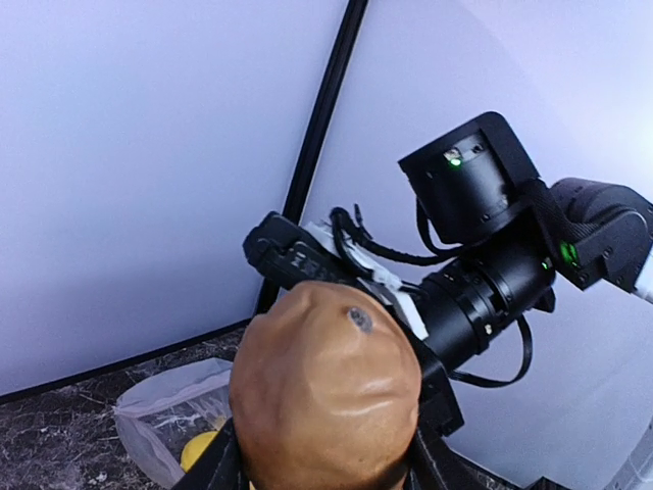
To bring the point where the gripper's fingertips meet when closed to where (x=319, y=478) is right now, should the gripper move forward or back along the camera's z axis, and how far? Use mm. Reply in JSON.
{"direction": "back", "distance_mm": 25}

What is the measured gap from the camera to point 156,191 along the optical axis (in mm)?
480

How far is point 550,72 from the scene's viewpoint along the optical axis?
448mm

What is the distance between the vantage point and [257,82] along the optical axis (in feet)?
1.778

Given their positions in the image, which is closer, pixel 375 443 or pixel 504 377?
pixel 375 443

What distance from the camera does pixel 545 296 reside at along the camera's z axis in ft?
0.626

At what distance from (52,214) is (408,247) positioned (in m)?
0.578

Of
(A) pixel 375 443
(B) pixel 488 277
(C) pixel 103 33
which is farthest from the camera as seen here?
(C) pixel 103 33

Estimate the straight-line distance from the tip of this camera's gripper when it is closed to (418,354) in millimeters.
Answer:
75

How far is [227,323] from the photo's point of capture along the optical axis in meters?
0.735

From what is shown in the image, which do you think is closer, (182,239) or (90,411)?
(90,411)

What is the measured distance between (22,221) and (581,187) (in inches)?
21.77

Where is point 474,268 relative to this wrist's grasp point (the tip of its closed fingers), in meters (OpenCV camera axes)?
(0.089, -0.041, 0.098)

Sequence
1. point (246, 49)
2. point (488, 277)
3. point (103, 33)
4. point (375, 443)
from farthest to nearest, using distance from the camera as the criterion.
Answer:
point (246, 49)
point (103, 33)
point (488, 277)
point (375, 443)

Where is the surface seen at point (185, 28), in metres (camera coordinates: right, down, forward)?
(-0.183, -0.301, 0.395)

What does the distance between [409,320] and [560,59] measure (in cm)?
57.2

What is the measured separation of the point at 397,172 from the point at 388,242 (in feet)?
0.440

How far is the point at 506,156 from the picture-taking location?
0.572 feet

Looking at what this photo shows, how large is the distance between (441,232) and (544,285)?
0.248 ft

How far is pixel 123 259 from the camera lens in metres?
0.474

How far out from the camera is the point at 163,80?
411 millimetres

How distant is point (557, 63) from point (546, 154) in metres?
0.164

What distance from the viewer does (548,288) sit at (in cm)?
18.8

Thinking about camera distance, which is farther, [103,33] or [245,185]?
[245,185]

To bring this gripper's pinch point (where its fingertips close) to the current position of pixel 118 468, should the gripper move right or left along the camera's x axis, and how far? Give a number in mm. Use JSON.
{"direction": "left", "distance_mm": 256}

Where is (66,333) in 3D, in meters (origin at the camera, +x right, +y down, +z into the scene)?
(-0.378, 0.131, 0.423)

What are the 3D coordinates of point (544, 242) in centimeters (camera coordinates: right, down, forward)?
(13.6, -0.2, 18.1)
